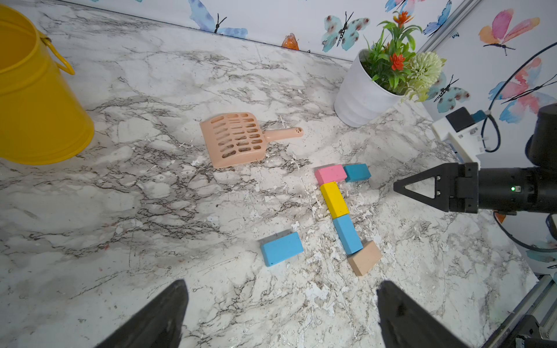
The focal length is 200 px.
Which half of the photo should I crop off to keep the tan block @ column 368, row 256, right or left? -> Left
Which half of the picture (right or left) would you mask so that the part of the yellow metal bucket @ column 53, row 125 stays visible? -> Right
Which way should a virtual pan shift the view, right or left, so that the yellow metal bucket @ column 53, row 125 drifts toward the edge? -> Right
Moving sideways, through which edge could the tan block @ column 368, row 256 leave the frame only after the longer trip: right or left? -> Left
